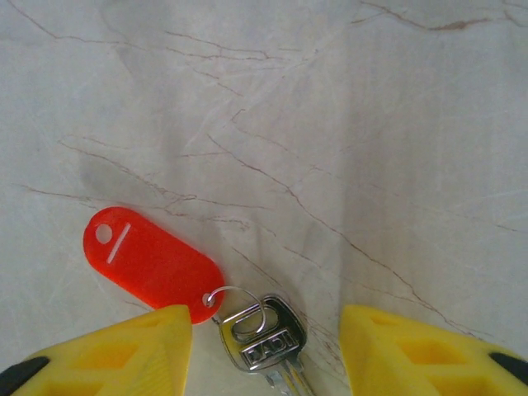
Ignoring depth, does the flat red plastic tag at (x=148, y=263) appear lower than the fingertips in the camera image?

No

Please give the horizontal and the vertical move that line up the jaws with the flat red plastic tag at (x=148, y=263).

Left: 3.6 cm, then up: 1.1 cm

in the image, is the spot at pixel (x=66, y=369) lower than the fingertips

Yes

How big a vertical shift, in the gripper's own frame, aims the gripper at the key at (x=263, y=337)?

Down: 0.7 cm

